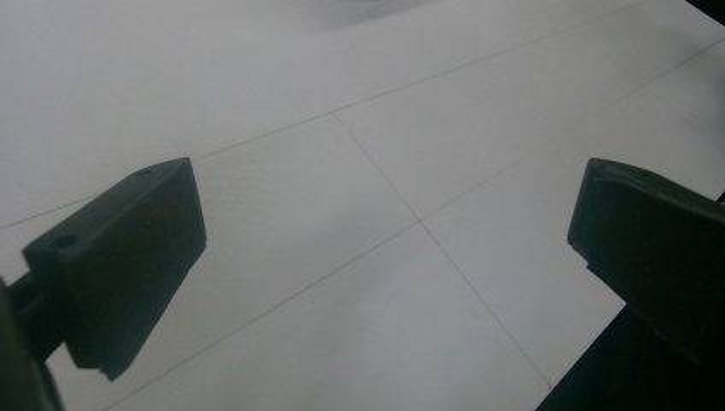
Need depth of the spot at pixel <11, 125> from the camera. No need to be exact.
Close to 7 in.
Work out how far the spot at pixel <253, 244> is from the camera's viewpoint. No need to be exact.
I'd estimate 7 in.
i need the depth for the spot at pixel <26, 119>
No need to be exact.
The depth is 8 in.
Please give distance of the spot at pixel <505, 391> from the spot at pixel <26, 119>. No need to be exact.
About 11 in, straight-line.
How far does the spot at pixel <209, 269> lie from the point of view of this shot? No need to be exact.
I'd estimate 7 in.
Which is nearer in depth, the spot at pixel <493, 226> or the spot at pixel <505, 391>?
The spot at pixel <505, 391> is closer to the camera.
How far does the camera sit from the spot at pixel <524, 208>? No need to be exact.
Roughly 10 in.
